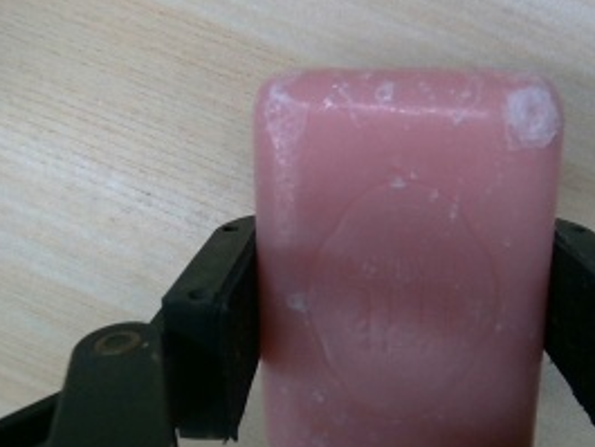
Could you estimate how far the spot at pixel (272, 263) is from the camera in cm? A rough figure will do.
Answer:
about 8 centimeters
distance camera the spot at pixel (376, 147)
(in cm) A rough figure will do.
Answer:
about 7 centimeters
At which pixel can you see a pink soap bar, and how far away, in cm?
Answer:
(407, 277), 8 centimeters
